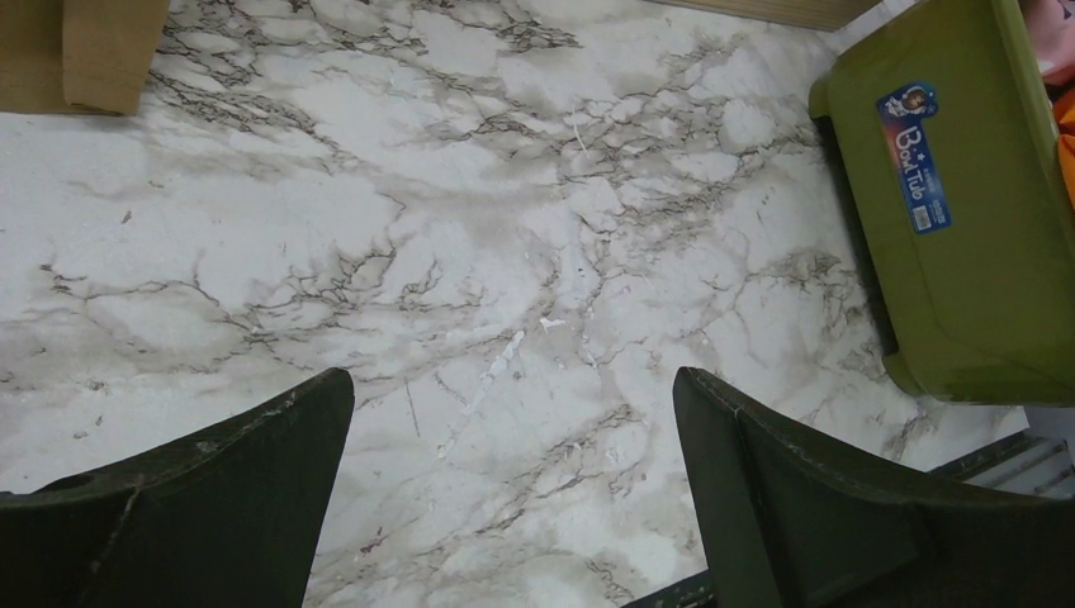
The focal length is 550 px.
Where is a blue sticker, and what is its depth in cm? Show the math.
Position in the image: (908, 104)
Endpoints: (902, 86), (942, 228)
Size in the image = √((942 − 902)² + (228 − 86)²) = 148 px
Physical size ≈ 12.1 cm
Distance = focal length × physical size ÷ size in the image = 550 × 12.1 ÷ 148 = 45.0 cm
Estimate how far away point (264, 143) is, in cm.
27.7
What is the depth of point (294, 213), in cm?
27.8
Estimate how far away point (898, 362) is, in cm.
50.0
